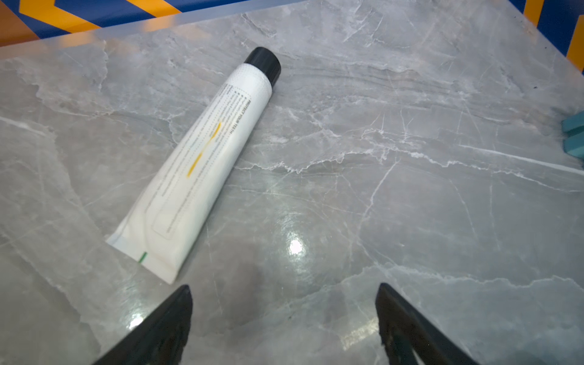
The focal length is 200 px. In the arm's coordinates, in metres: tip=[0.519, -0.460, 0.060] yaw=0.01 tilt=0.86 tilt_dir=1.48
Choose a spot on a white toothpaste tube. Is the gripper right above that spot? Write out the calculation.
White toothpaste tube: pixel (155, 234)
Spot straight below the gripper: (279, 288)
Offset right in the picture ≈ -0.081 m
Offset up in the picture ≈ 0.029 m
Picture right, in the arm's axes = (cos(yaw), sin(yaw)) = (cos(0.01), sin(0.01)) = (1.000, 0.010)
Picture up, in the arm's axes = (-sin(yaw), cos(yaw)) = (-0.010, 1.000)
Move = offset right × picture right + offset up × picture up = -0.081 × (1.000, 0.010) + 0.029 × (-0.010, 1.000) = (-0.081, 0.028) m
Goal = tip + move = (0.519, -0.460) + (-0.081, 0.028) = (0.438, -0.432) m
Length of the move = √((-0.081)² + 0.028²) = 0.086 m
Lined up (within 0.02 m)? 0.086 ≥ 0.02, so no
